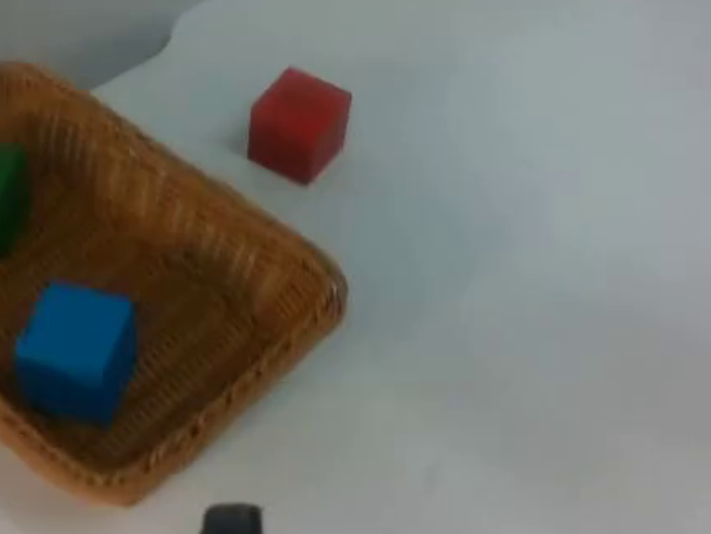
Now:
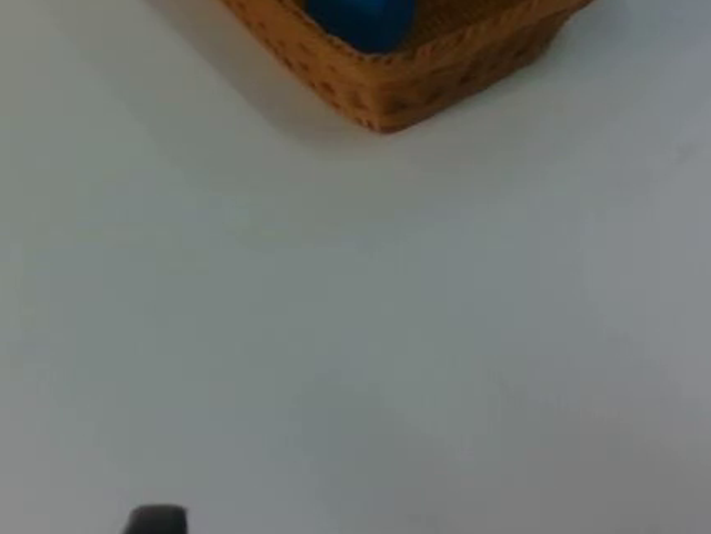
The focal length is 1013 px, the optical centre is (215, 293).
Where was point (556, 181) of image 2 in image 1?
out of view
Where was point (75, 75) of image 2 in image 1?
out of view
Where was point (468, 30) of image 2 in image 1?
[200, 418]
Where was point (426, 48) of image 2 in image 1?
[160, 454]
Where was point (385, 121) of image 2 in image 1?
[127, 502]
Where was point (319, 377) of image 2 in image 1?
out of view
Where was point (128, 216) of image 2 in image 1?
out of view
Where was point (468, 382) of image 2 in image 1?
out of view
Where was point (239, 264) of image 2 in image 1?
out of view
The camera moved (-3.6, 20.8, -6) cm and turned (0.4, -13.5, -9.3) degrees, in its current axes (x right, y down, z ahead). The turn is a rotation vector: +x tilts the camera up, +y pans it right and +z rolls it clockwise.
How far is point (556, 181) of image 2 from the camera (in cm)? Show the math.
Match in image 1: out of view, so can't triangulate
Depth by eye ~ 55.4 cm
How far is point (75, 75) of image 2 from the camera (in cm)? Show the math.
Match in image 1: out of view, so can't triangulate
Depth by eye ~ 63.0 cm
